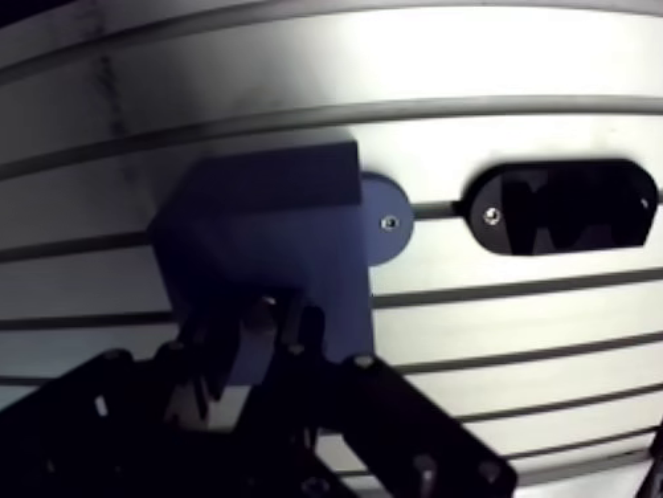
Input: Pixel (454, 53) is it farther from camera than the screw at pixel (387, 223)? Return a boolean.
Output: false
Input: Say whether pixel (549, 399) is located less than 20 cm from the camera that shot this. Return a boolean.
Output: false
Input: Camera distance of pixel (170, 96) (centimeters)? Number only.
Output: 21.2
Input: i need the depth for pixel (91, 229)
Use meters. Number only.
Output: 0.246
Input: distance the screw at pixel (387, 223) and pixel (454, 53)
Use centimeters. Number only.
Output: 8.4
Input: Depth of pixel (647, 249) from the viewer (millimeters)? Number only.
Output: 244
